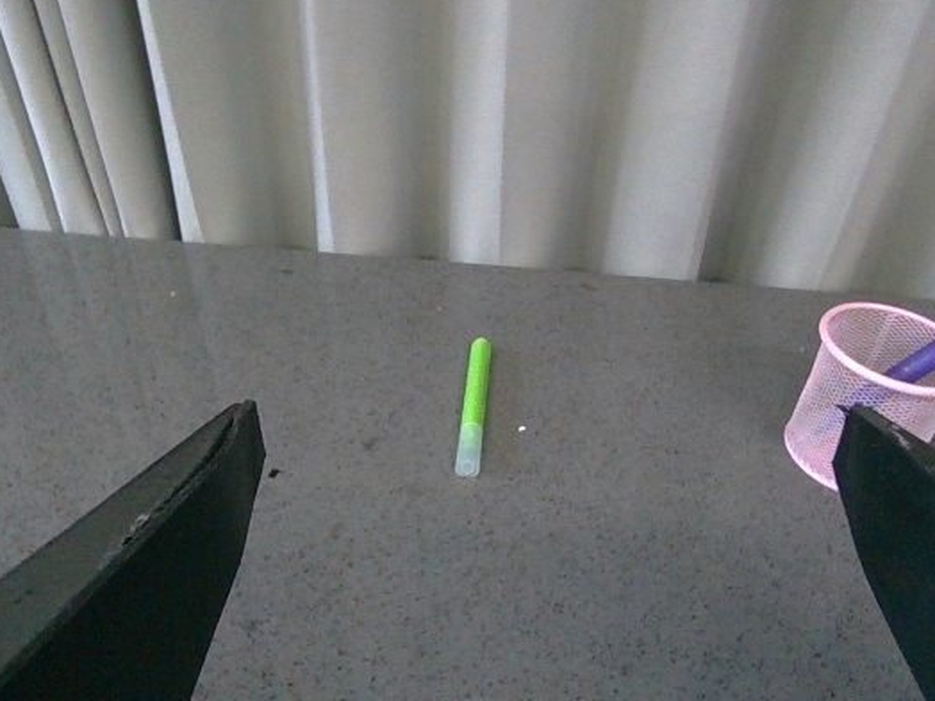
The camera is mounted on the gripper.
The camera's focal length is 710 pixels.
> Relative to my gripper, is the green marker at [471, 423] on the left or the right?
Left
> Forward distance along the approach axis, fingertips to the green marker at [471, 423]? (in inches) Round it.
11 in
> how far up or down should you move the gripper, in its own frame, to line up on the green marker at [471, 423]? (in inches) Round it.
10 in down
